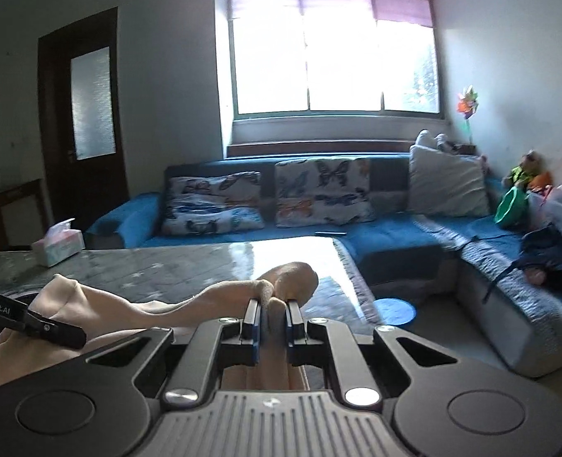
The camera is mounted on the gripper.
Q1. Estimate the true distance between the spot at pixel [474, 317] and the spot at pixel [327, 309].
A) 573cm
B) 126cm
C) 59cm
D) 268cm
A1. B

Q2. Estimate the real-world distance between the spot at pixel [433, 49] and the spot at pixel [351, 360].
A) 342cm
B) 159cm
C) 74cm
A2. A

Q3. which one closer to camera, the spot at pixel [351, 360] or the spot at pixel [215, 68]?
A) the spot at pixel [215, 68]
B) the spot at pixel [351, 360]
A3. B

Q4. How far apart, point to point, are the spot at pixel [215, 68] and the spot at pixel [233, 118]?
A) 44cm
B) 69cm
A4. B

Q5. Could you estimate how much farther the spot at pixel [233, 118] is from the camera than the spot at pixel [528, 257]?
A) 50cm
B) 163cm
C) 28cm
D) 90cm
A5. B

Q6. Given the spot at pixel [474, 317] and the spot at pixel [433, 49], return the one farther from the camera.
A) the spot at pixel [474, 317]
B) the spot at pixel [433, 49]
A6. B

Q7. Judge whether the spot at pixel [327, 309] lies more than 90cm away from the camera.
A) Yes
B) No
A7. B

